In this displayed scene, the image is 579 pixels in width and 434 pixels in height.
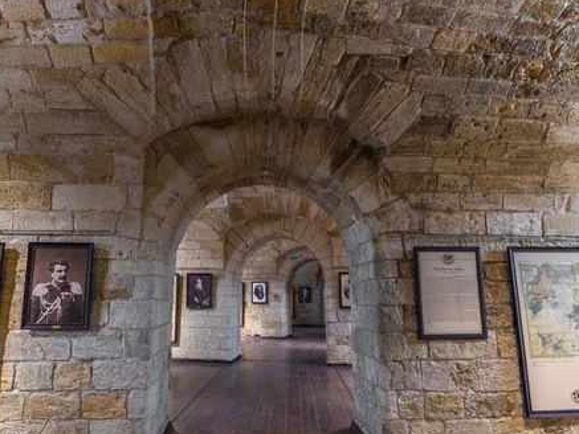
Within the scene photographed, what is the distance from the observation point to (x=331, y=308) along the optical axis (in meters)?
6.67

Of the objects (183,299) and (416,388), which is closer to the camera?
(416,388)

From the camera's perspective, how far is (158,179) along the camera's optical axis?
8.98ft

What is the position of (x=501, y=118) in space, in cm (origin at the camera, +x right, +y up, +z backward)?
(144, 68, -283)

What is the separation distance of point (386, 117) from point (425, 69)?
1.19 feet

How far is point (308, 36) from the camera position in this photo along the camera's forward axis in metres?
2.27

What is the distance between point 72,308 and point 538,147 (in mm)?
3346

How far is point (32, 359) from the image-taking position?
7.58 feet

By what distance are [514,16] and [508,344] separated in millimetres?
2086

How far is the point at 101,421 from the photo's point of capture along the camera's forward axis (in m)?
2.33

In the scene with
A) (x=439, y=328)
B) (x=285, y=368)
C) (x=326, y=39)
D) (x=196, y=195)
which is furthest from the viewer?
(x=285, y=368)

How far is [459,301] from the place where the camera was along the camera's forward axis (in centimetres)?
283

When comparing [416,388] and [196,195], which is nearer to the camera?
[416,388]

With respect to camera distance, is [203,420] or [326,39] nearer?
[326,39]

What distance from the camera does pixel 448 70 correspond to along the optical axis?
256cm

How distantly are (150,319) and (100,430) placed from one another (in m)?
0.69

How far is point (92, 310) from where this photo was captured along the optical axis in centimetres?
241

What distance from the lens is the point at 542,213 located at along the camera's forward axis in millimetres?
3067

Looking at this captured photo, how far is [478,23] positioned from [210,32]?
1.54 metres

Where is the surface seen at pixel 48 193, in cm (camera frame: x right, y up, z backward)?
(-157, 15, -245)

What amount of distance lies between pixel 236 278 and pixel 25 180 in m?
4.97

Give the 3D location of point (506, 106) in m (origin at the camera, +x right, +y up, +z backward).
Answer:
(1.46, 0.75, -2.80)

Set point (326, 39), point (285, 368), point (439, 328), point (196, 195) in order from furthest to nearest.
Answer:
point (285, 368), point (196, 195), point (439, 328), point (326, 39)
